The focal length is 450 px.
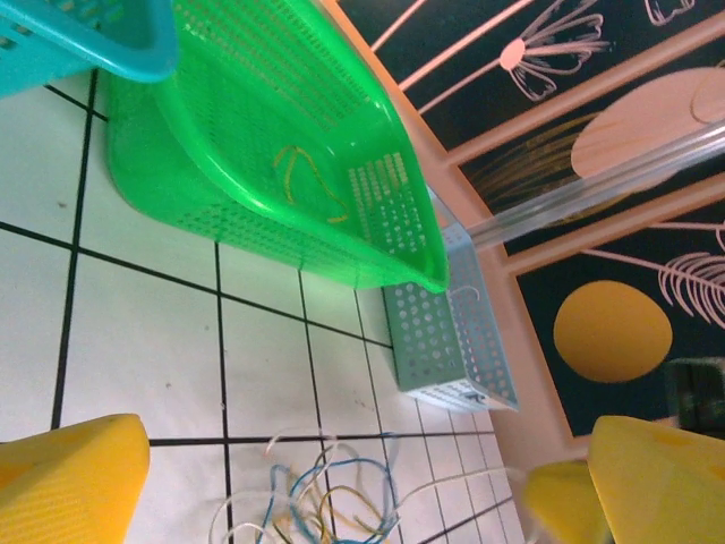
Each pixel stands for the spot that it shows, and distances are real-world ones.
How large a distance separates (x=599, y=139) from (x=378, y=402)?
0.583m

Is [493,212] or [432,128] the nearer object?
[432,128]

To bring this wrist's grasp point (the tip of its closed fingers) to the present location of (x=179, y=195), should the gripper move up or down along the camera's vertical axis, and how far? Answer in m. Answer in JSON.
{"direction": "up", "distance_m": 0.080}

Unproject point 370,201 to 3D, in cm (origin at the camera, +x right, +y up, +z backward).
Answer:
(1.3, 8.9, -54.5)

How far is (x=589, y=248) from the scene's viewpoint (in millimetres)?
825

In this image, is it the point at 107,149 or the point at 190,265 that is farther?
the point at 190,265

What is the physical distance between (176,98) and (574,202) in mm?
808

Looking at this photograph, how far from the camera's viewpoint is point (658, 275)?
754 mm

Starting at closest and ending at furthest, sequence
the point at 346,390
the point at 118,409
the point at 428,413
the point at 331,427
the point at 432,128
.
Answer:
the point at 118,409 < the point at 331,427 < the point at 346,390 < the point at 428,413 < the point at 432,128

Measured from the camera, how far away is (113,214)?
10.47 inches

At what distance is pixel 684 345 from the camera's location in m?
0.709

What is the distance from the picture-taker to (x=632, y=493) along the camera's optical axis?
0.266ft

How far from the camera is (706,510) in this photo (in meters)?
0.065

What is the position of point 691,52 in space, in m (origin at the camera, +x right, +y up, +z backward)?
(0.444, 0.297, -0.595)

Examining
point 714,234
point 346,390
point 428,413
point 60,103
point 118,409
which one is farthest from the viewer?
point 714,234

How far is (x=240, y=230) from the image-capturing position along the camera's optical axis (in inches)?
11.92

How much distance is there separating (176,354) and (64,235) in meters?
0.089

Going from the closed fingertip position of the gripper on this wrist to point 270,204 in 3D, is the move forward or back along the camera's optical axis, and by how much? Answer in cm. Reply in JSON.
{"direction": "forward", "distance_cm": 14.2}

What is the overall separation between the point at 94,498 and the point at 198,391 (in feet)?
0.671

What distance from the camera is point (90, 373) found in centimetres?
22.0

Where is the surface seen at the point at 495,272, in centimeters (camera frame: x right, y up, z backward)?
(27.4, 0.4, -90.7)

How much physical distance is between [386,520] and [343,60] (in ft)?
1.482

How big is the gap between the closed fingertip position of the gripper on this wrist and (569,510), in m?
0.149

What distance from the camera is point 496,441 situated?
0.810m

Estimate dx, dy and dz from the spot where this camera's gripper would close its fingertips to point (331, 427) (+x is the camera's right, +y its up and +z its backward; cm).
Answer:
(-2.5, -9.3, -27.8)

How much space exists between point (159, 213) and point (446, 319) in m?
0.323

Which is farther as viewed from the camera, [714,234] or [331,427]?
[714,234]
